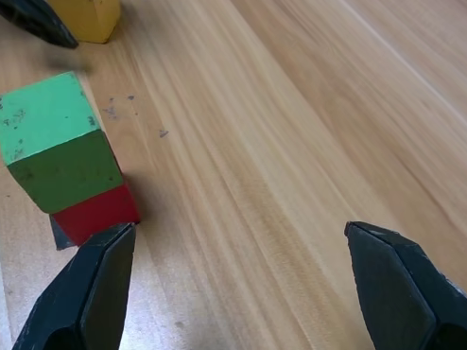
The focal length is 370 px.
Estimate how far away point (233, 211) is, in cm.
21.7
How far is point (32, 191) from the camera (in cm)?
15.7
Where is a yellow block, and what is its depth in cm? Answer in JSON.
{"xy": [90, 15], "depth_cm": 27.7}
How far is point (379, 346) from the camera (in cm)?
9.8
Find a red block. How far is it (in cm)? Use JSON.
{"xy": [109, 209], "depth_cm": 19.2}
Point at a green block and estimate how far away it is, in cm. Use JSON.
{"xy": [57, 152], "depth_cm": 14.7}
